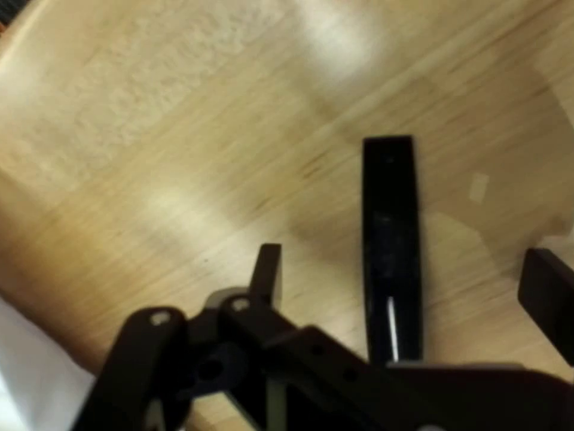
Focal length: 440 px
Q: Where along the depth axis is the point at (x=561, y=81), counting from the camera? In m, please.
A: Looks like 0.126 meters.
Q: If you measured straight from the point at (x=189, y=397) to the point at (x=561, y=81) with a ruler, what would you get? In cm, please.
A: roughly 13.9 centimeters
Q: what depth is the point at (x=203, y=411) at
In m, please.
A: Roughly 0.233 meters.
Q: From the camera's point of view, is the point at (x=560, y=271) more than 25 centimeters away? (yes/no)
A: No.
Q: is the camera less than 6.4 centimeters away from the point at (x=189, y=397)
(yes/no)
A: No.
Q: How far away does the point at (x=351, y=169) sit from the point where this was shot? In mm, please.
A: The depth is 153 millimeters.
